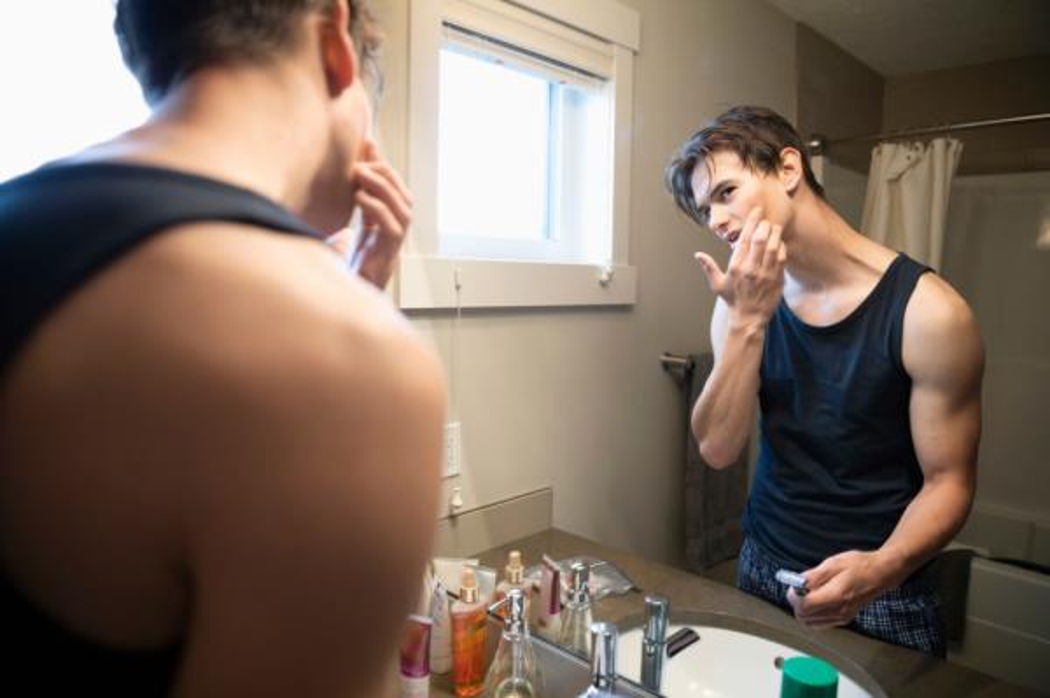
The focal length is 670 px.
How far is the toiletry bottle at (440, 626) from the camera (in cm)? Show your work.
Opposite edges: (440, 581), (441, 674)
Real size ≈ 12.4 cm
Apparent size = √((441 − 440)² + (674 − 581)²) = 93 px
Distance = focal length × real size ÷ apparent size = 670 × 12.4 ÷ 93 = 89.3 cm
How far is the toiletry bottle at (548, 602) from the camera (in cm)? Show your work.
Opposite edges: (549, 556), (547, 639)
Real size ≈ 11.8 cm
Apparent size = √((549 − 547)² + (639 − 556)²) = 83 px
Distance = focal length × real size ÷ apparent size = 670 × 11.8 ÷ 83 = 95.3 cm
